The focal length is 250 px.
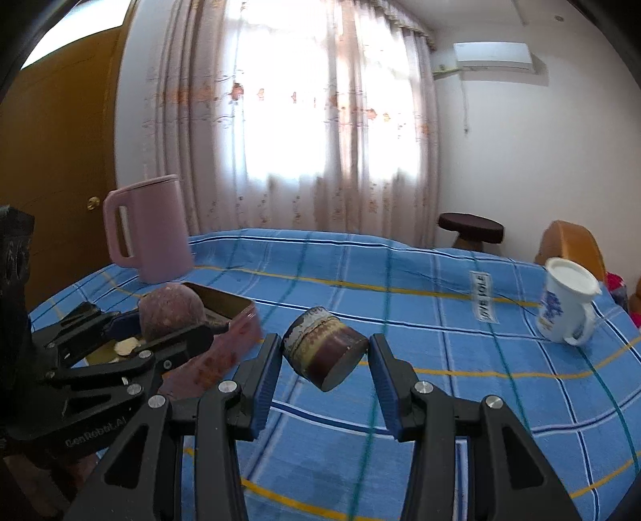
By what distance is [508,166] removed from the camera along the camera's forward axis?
161.5 cm

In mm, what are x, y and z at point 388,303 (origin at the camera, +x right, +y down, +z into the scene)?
(92, 39, 342)

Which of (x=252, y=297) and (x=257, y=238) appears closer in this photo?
(x=252, y=297)

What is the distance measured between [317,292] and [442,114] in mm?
2521

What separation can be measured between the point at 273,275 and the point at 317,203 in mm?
1085

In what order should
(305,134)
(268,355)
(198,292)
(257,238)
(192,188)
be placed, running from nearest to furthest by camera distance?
(268,355) → (198,292) → (257,238) → (192,188) → (305,134)

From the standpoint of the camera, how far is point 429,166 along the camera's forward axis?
6.550 feet

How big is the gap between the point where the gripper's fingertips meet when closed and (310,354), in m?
0.03

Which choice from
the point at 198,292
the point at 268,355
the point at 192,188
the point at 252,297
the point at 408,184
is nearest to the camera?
the point at 268,355

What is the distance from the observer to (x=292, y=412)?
0.619 feet

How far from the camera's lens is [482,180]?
6.090 feet

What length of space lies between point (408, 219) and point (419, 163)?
1.712 feet

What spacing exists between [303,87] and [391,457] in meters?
1.50

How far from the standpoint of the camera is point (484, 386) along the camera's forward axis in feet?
0.62

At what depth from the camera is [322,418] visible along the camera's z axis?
0.601 feet

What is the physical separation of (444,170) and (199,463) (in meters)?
2.64

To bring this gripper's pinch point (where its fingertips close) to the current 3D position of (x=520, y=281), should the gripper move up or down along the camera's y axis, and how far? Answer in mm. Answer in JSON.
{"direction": "up", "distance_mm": 28}

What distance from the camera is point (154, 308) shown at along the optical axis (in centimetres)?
11.9

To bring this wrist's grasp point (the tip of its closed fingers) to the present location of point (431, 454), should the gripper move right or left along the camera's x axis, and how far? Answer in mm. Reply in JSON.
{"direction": "right", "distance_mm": 26}

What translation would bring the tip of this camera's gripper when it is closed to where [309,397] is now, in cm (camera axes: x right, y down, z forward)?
(-1.4, 7.4, 7.4)

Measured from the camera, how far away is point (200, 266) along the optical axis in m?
0.50

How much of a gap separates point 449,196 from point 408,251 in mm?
2230

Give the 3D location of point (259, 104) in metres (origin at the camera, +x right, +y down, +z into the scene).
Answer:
(-0.313, -0.844, 0.967)

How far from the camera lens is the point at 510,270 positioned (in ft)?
1.06

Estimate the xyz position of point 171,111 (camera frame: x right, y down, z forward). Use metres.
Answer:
(-0.636, -0.691, 0.709)

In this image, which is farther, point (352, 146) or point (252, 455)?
point (352, 146)
